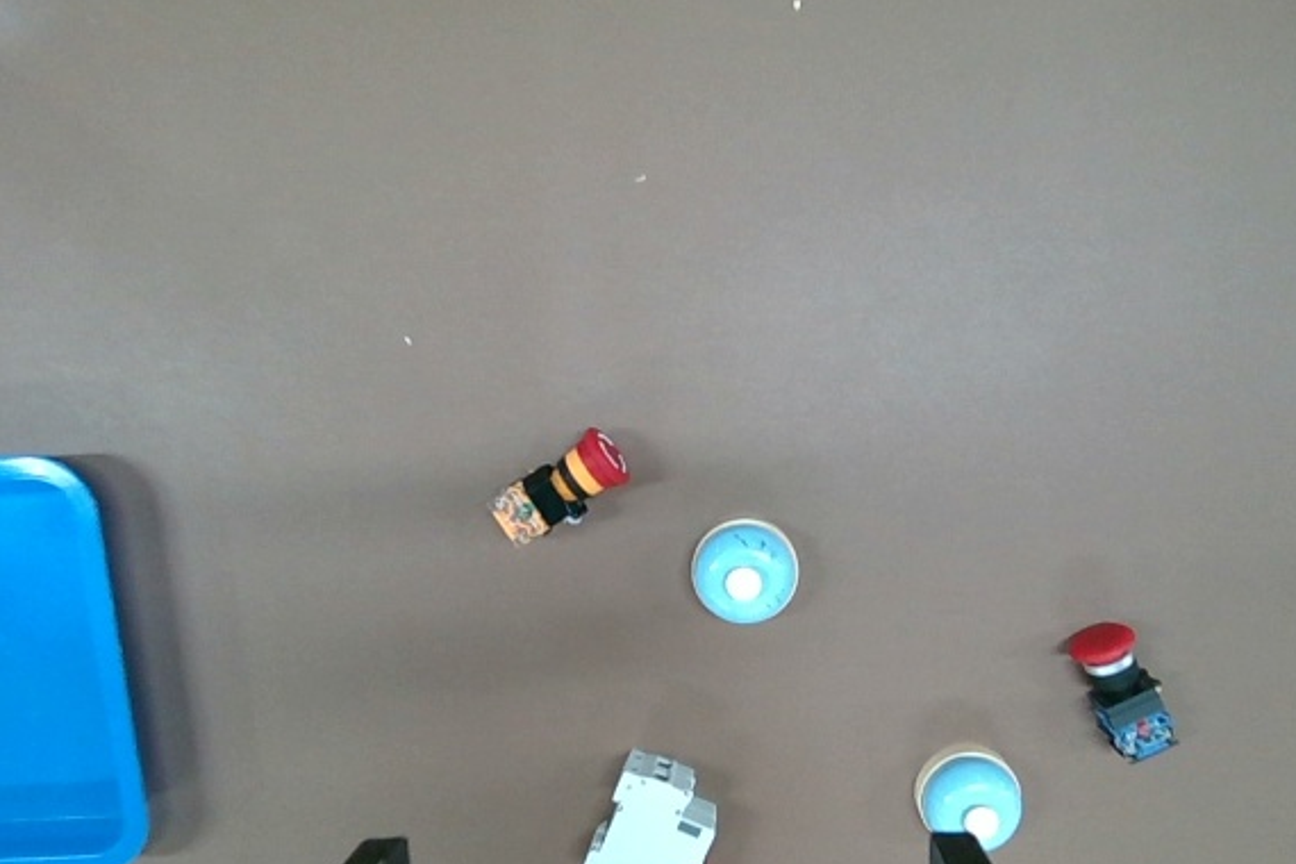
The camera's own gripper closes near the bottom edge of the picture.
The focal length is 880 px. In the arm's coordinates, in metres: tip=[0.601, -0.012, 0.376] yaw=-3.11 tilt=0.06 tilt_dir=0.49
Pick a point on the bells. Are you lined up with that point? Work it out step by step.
Bells: pixel (744, 569)
Spot straight below the gripper: (733, 551)
Gap right in the image: about 0.006 m
Gap up in the image: about -0.009 m
Image right, in the arm's axes = (cos(yaw), sin(yaw)) = (cos(-3.11), sin(-3.11)) = (-1.000, -0.032)
Image up, in the arm's axes = (-sin(yaw), cos(yaw)) = (0.032, -1.000)
Move = gap right * image right + gap up * image up = 0.006 * (-1.000, -0.032) + (-0.009) * (0.032, -1.000) = (-0.006, 0.009) m
Goal = tip + move = (0.601, -0.012) + (-0.006, 0.009) = (0.595, -0.003) m
Distance to move = sqrt((-0.006)^2 + 0.009^2) = 0.011 m
Lined up (within 0.02 m)? 0.011 < 0.02, so yes
